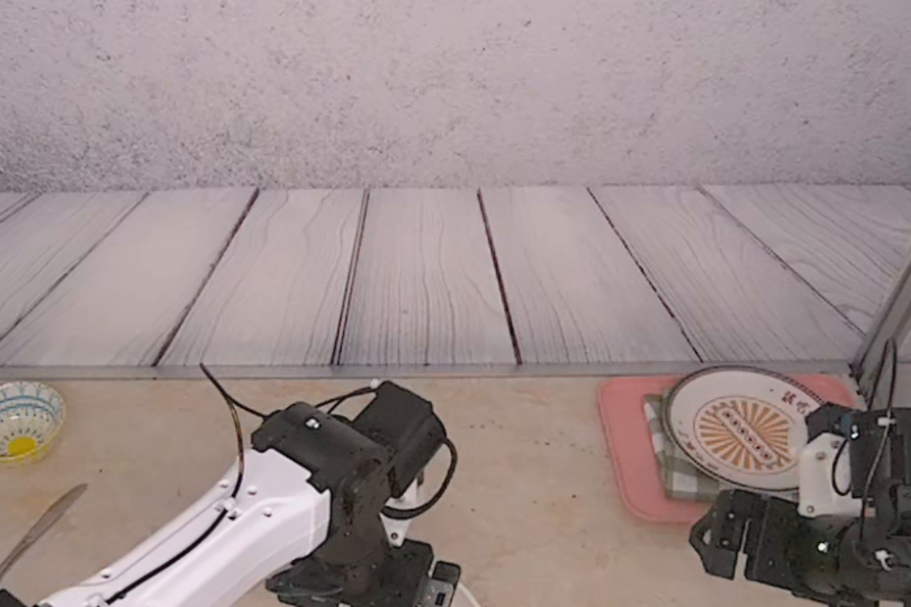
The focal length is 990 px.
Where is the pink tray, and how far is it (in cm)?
(626, 448), 115.3 cm
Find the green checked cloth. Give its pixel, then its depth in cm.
(679, 482), 110.6 cm
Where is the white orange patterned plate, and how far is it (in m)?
(734, 425), 1.162 m
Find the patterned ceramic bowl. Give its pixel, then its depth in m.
(8, 421), 1.164 m
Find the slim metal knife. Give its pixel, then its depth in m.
(70, 497), 1.135 m
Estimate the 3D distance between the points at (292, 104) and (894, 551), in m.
0.704
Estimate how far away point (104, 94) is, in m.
1.000
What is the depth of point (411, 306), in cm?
120.6
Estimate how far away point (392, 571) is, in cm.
76.0
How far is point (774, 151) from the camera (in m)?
1.051
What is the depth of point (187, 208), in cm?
110.1
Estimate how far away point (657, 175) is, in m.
1.077
